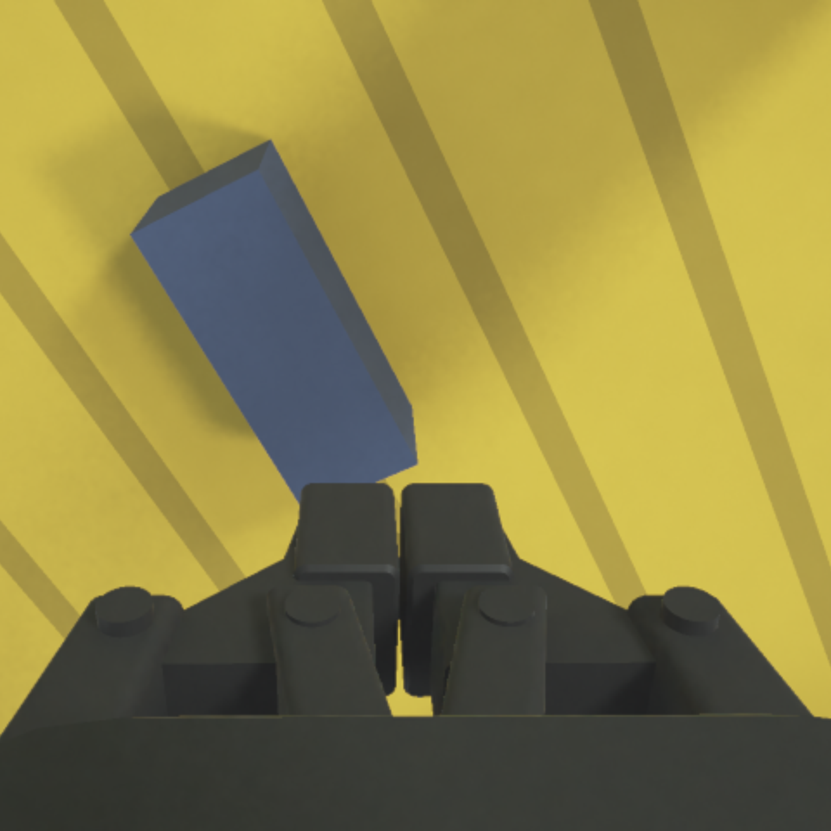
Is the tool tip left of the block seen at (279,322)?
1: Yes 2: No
2
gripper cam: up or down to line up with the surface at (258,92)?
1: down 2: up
2
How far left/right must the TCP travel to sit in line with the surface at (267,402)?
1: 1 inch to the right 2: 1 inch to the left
2
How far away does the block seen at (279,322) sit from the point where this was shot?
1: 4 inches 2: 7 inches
2
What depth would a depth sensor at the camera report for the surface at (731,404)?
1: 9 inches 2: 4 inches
1
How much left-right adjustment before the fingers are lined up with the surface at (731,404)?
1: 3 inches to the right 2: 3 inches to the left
1
